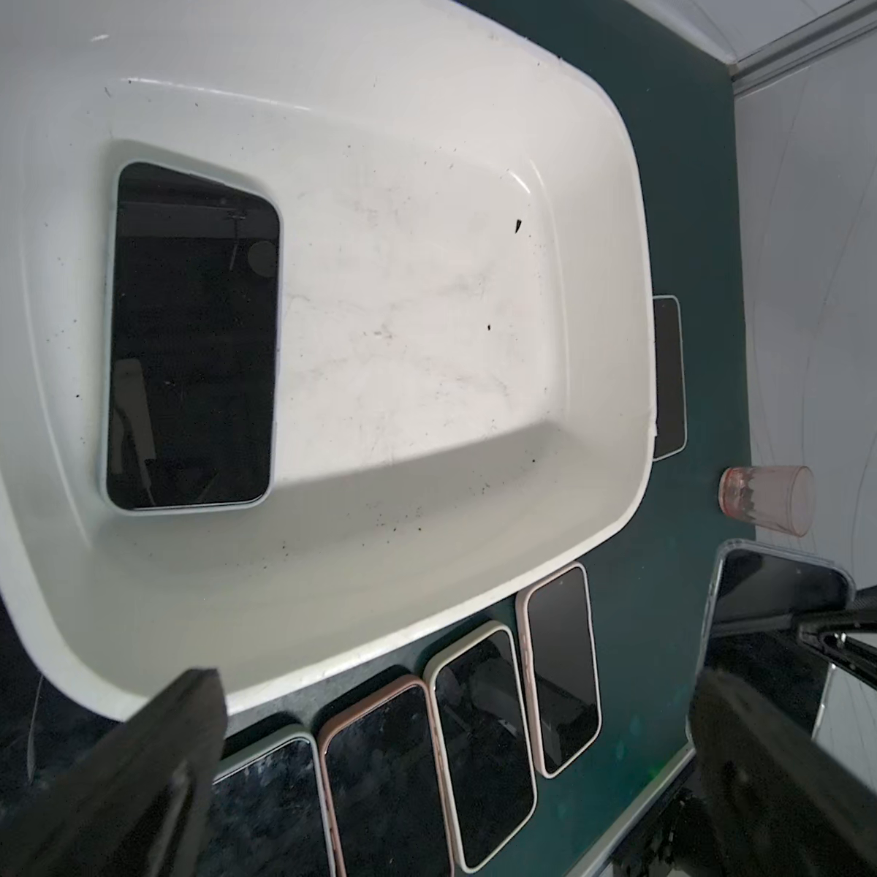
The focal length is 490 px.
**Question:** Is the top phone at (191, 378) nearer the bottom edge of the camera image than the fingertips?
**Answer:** No.

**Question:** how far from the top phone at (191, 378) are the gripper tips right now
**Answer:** 192 mm.

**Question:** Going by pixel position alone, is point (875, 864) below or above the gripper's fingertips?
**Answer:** Below.

